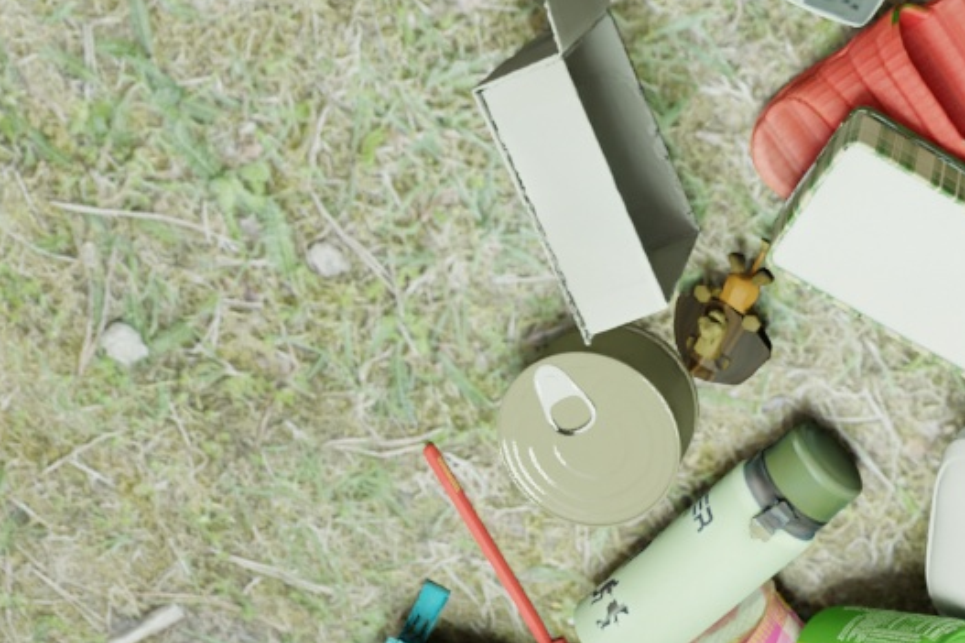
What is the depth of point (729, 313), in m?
1.083
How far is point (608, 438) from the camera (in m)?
1.123
